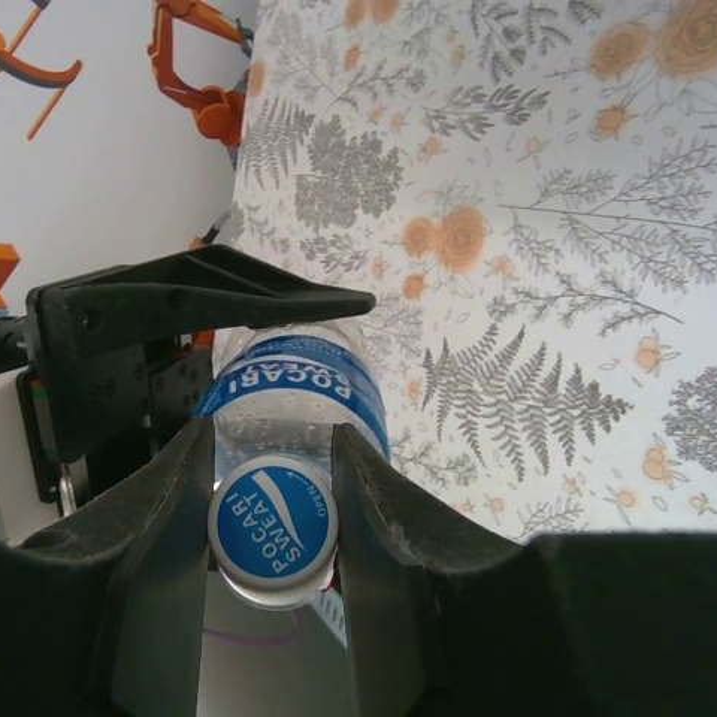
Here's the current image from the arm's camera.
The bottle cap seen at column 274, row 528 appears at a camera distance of one hundred twenty-four millimetres.
